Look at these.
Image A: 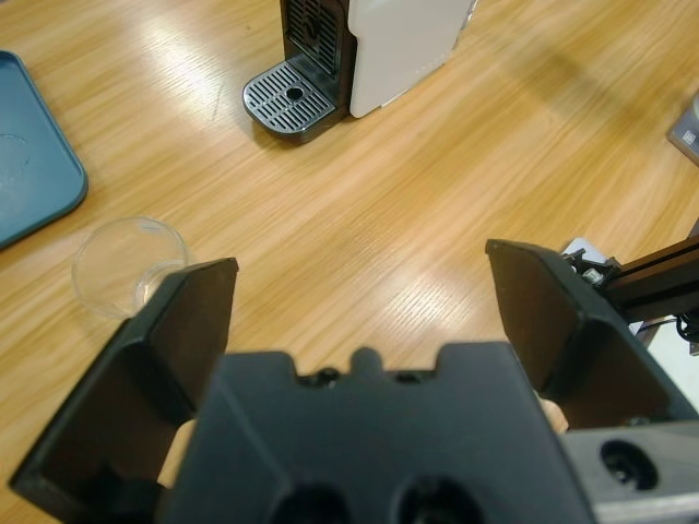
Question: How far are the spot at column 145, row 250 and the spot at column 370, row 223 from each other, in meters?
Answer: roughly 0.219 m

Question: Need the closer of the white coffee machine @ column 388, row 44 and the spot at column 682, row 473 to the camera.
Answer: the spot at column 682, row 473

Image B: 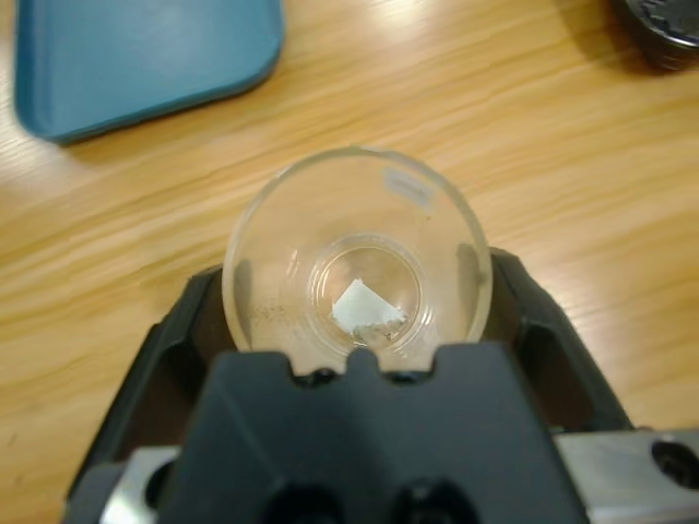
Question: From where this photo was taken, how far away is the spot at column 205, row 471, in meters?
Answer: roughly 0.044 m

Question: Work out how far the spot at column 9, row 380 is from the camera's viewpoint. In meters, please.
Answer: roughly 0.180 m

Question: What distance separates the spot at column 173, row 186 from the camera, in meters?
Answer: roughly 0.185 m

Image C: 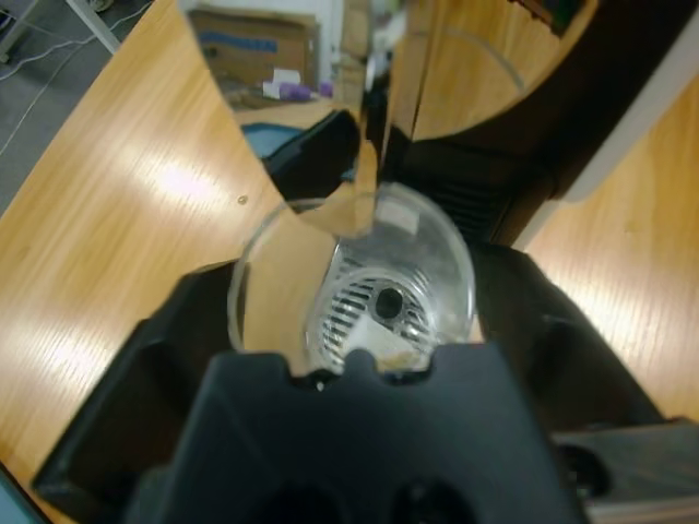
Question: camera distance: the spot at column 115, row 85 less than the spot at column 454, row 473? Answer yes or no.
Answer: no

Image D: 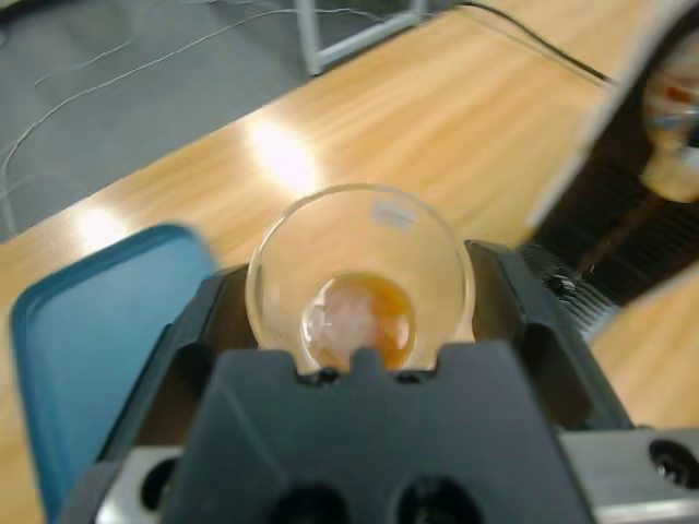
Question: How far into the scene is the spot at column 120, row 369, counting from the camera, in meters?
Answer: roughly 0.249 m

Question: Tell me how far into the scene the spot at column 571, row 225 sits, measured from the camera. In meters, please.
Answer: roughly 0.231 m

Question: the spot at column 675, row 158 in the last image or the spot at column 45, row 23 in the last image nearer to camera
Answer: the spot at column 675, row 158 in the last image

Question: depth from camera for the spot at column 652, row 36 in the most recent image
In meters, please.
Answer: roughly 0.135 m

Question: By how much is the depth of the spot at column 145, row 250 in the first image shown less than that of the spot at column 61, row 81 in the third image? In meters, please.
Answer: 1.240 m

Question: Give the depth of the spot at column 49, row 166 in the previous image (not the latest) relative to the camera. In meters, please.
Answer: roughly 0.289 m

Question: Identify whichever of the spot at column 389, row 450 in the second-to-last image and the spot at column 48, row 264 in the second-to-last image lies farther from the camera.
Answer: the spot at column 48, row 264 in the second-to-last image

